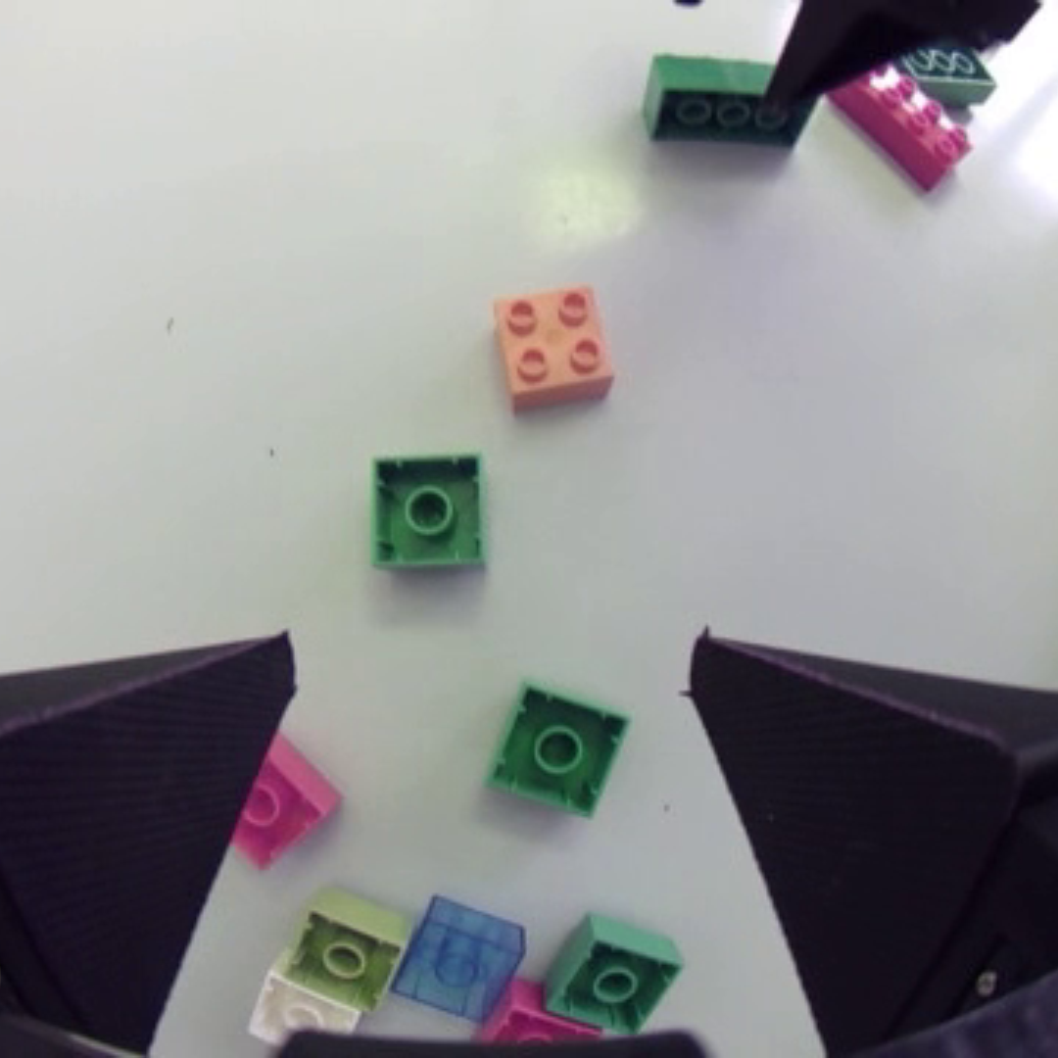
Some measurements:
Taking the long green brick at x=703, y=98 as the reference point, is the blue brick at x=462, y=959 to the right or to the left in the picture? Answer: left
To reach the small green brick at x=430, y=489, which way would the long green brick at x=703, y=98 need to slide across the image, right or left? Answer: left
camera frame: the location of the blue brick at x=462, y=959 relative to the small orange brick at x=553, y=342, as left/right, up/down, forward/back distances? Give it in cm. Positive means right and down and forward. Answer: (-2.7, 18.6, -3.1)
If the blue brick at x=462, y=959 is your reference, is the long green brick at x=703, y=98 up or down in this image? Answer: up
Tell me whether the long green brick at x=703, y=98 needs to go down or up in the image to reach the small green brick at x=430, y=489. Answer: down
